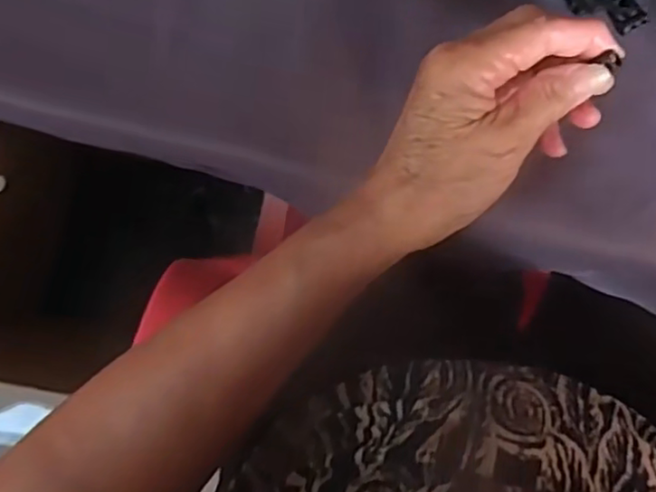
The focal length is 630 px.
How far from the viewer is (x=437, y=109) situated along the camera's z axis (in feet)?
0.828

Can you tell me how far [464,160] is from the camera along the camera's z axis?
0.832 feet

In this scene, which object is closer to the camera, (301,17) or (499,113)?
(499,113)

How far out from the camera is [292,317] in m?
0.287

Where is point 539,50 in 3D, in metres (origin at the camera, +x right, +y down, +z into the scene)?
(0.090, -0.083, 0.251)

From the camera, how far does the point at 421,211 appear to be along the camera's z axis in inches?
10.33

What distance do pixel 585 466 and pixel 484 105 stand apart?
17.5 cm

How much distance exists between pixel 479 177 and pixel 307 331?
0.107 meters

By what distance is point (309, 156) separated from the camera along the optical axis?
350mm

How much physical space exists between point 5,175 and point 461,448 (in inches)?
27.25

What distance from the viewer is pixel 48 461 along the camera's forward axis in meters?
0.301

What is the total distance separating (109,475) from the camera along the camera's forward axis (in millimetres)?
293

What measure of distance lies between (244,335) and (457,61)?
0.151 m

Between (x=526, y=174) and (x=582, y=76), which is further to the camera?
(x=526, y=174)

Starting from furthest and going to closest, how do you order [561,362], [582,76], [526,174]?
[561,362] > [526,174] > [582,76]

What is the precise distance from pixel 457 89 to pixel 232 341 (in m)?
0.147

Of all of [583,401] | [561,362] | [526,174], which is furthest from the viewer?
[561,362]

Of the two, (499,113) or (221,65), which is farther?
(221,65)

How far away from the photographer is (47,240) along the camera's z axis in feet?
2.858

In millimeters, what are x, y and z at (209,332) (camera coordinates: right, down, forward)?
(-51, 38, 299)

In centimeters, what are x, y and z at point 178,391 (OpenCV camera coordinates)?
(-6.3, 6.2, 29.5)

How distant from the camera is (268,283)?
29.0 cm

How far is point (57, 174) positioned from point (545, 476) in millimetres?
751
